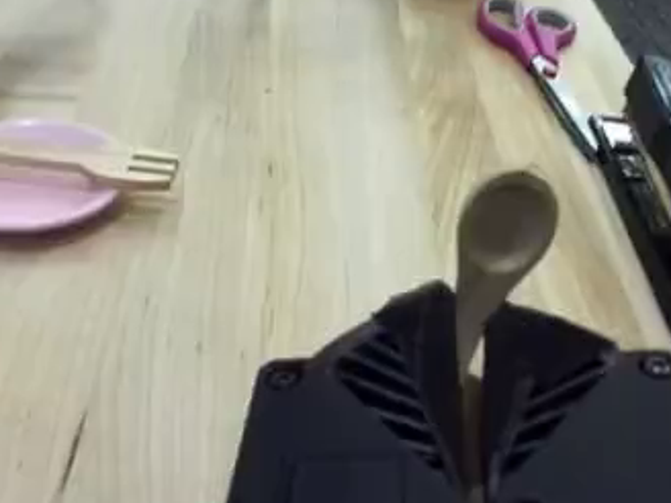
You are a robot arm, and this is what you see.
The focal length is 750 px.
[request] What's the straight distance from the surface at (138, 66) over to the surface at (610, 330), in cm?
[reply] It's about 30.0 centimetres.
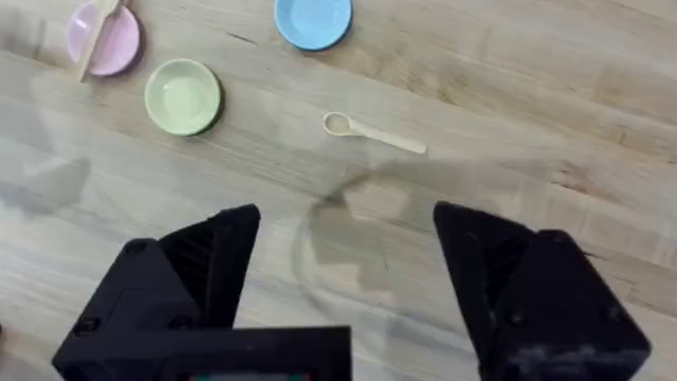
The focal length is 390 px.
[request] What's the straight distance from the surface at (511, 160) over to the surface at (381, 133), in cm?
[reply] It's about 13.7 centimetres.
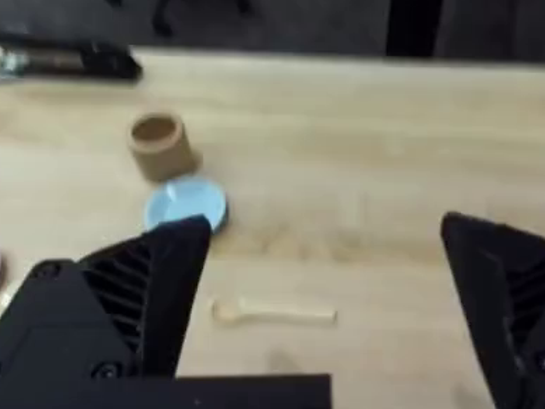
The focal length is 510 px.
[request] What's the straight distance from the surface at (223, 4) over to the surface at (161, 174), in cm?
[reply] It's about 195.4 centimetres.
